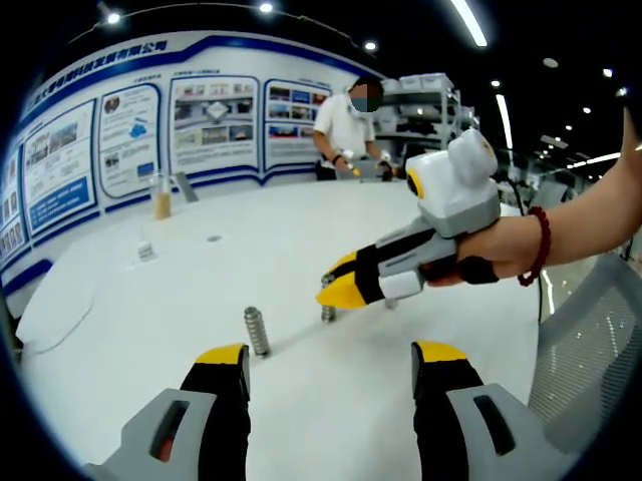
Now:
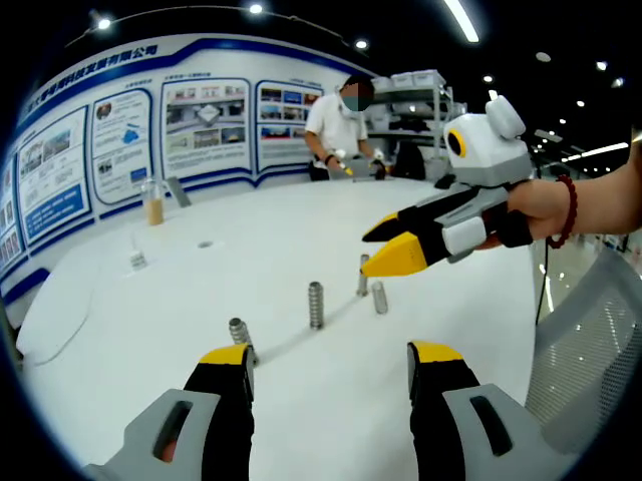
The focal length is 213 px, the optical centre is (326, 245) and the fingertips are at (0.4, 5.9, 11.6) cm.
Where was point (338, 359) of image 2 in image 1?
[349, 351]
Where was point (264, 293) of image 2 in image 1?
[274, 286]
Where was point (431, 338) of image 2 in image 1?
[436, 337]
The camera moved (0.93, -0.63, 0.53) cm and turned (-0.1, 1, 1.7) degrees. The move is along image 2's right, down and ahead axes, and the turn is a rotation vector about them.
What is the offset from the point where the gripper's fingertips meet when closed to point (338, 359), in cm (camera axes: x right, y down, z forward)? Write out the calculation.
In image 1: (349, 351)
Lens distortion: small
Without the rotation = (349, 351) rotated by (0.1, -1, -1.7) degrees = (348, 350)
Parallax in x = 348 - 338 = 10 px
Pixels from centre = 348 - 326 = 22 px
Depth = (focal length * move right - pixels from centre * move ahead) / parallax = (213 * 0.93 - 22 * 0.53) / 10 = (198.09 - 11.66) / 10 = 186.43 / 10 = 18.6 cm
Right of the camera ~ 1.2 cm
Down from the camera ~ 11.0 cm
From the fingertips = (right, down, depth) - fingertips = (1.2, 11.0, 18.6) - (0.4, 5.9, 11.6) = (0.8, 5.1, 7.0) cm
Between the fingers? no
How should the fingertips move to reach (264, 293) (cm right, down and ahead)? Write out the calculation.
In image 1: (274, 286)
Lens distortion: small
Without the rotation = (274, 286) rotated by (0.1, -1, -1.7) degrees = (271, 287)
Parallax in x = 271 - 264 = 7 px, too small to triangulate
Depth ~ 28.5 cm
Right of the camera ~ -8.7 cm
Down from the camera ~ 6.6 cm
From the fingertips = (right, down, depth) - fingertips = (-8.7, 6.6, 28.5) - (0.4, 5.9, 11.6) = (-9.1, 0.7, 16.9) cm
Between the fingers? no
